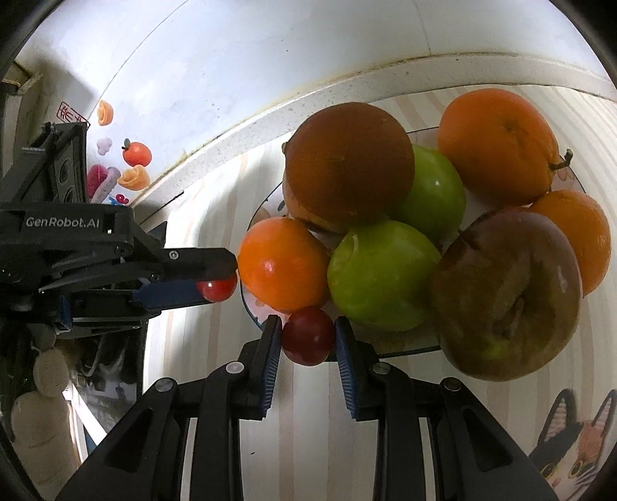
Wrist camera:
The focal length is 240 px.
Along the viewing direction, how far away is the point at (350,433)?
around 0.124 meters

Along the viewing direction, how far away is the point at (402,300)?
around 0.093 meters

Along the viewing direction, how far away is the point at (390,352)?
around 0.113 meters

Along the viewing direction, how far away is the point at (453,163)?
around 0.115 meters

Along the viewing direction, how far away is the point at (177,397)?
around 0.060 meters

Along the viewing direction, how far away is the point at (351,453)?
around 0.117 meters

